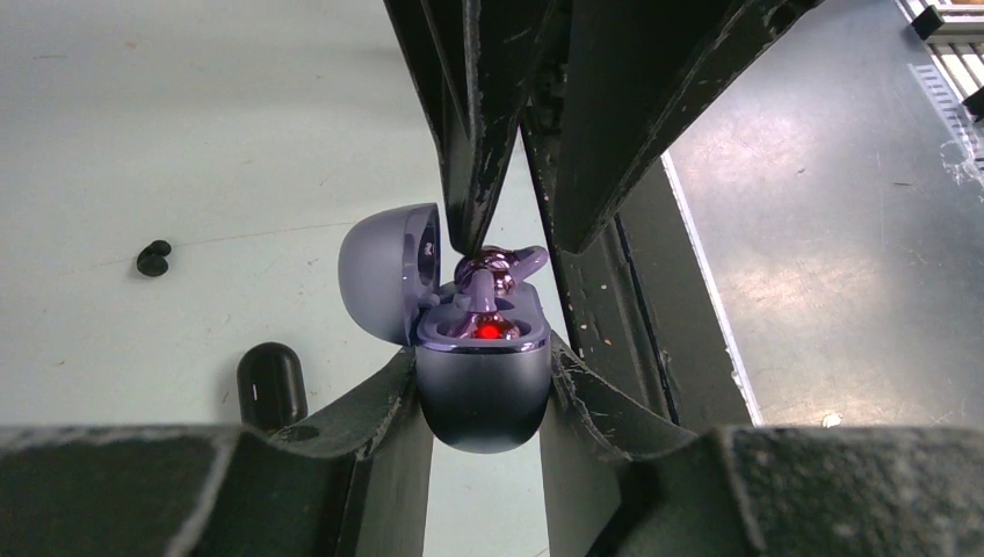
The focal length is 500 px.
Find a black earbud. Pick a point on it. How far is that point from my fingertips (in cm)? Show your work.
Where the fingertips would meet: at (490, 343), depth ≈ 14.9 cm
Black earbud: at (152, 263), depth ≈ 34.8 cm
Forward = object depth - fingertip depth = 34.8 - 14.9 = 19.9 cm
Right of the fingertips ≈ -24.0 cm
Down from the fingertips ≈ -3.0 cm
Straight-line distance = √(forward² + right² + down²) = √(19.9² + (-24.0)² + (-3.0)²) = 31.3 cm
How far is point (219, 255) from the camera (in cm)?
36.8
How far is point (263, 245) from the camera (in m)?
0.38
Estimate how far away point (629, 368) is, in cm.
37.5
